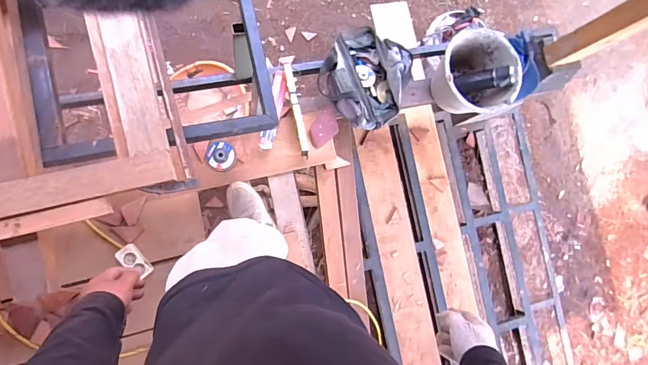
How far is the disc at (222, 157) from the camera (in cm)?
125.9
